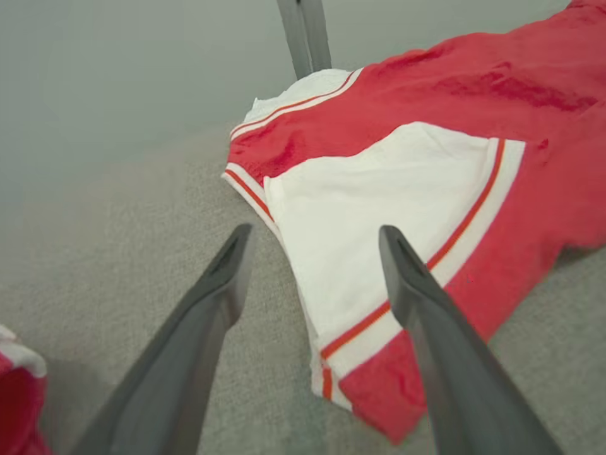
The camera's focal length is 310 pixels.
Need depth of pixel (266, 56) from the camera. Measure in cm. No need to be exact. Format: JSON
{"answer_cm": 57}
Taking 10 cm as the threshold, is pixel (590, 177) beyond it from the camera? Format: JSON
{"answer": true}
Is pixel (460, 282) nearer to the point the photo was taken from than pixel (360, 222)? Format: JSON
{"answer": true}
i need the depth for pixel (160, 141)
Measure in cm. No need to be exact. Format: JSON
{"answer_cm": 62}
Depth to pixel (1, 438), please. Measure in cm. No need to be exact. Format: JSON
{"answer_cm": 11}
Find the distance between pixel (235, 160) and the camera. Measure in cm. No need to be exact. Format: JSON
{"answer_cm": 23}
Distance between pixel (266, 56) and pixel (235, 160) please
Measure in cm. No need to be exact. Format: JSON
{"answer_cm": 44}
